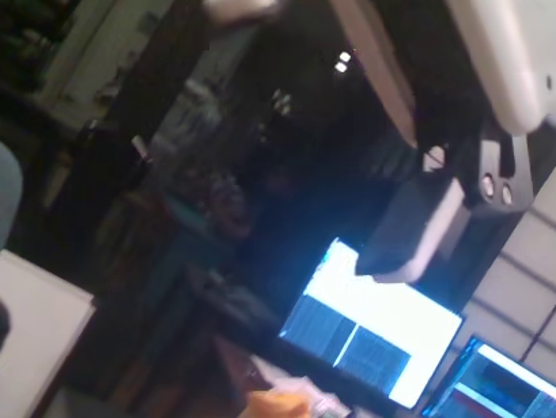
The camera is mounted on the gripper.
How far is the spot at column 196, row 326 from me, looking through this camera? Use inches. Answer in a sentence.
The distance between the lens and the spot at column 196, row 326 is 95.4 in.

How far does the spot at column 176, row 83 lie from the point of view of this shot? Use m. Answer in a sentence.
The distance between the lens and the spot at column 176, row 83 is 2.706 m.

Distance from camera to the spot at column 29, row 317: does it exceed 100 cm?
Yep

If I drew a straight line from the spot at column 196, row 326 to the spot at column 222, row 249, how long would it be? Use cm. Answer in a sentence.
distance from the spot at column 196, row 326 to the spot at column 222, row 249 is roughly 50.7 cm

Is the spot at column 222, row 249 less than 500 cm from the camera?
Yep

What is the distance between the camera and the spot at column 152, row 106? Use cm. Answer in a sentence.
The depth of the spot at column 152, row 106 is 268.9 cm.

